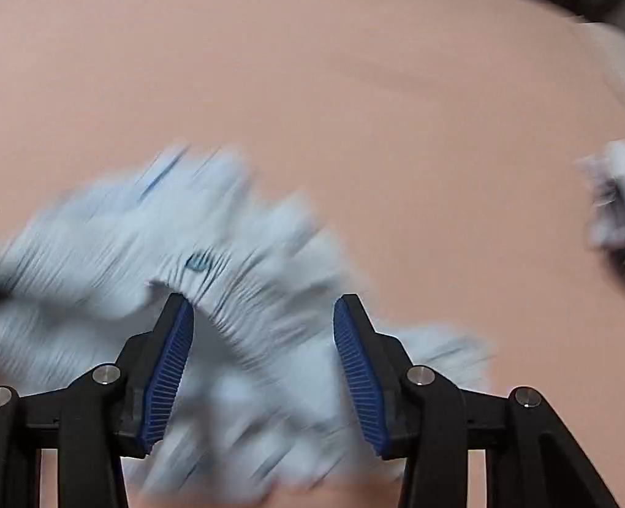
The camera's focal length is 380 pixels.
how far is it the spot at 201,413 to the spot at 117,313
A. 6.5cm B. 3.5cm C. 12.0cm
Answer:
A
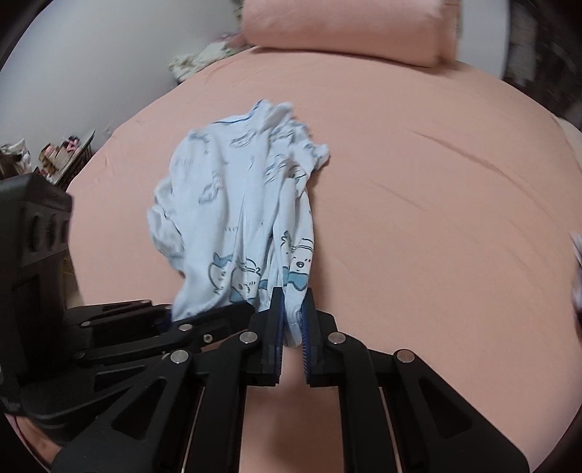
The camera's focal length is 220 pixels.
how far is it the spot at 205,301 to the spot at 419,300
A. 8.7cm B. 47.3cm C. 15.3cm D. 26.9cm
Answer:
C
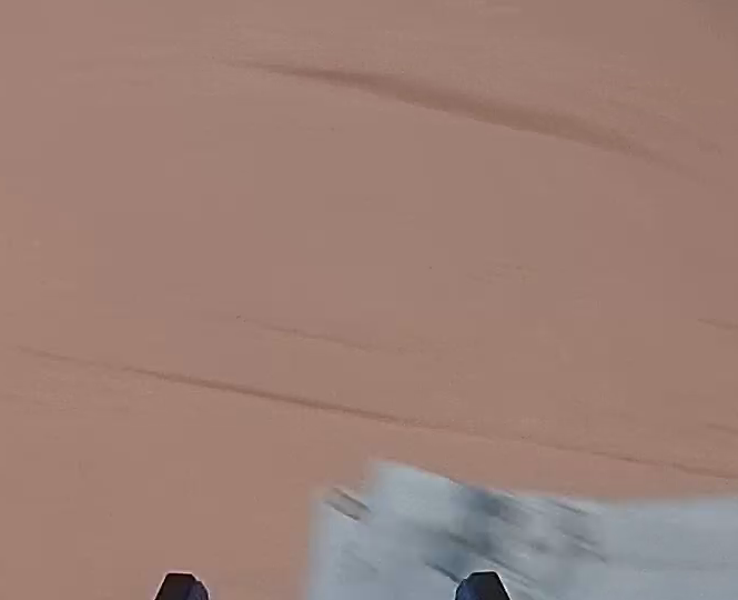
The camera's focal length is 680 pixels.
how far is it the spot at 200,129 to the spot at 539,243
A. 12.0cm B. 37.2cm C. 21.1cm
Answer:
A
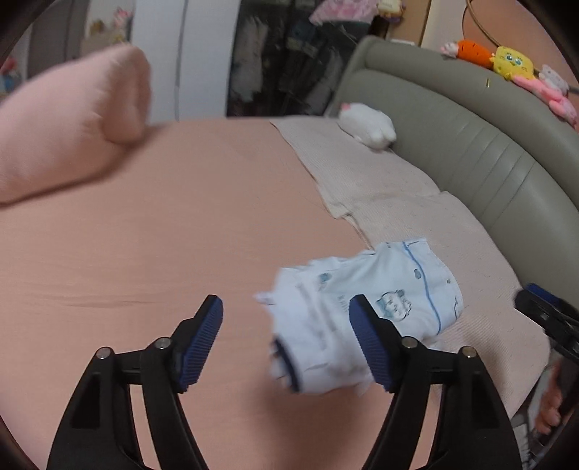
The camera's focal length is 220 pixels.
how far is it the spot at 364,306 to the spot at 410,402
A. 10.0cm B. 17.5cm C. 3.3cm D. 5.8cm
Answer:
D
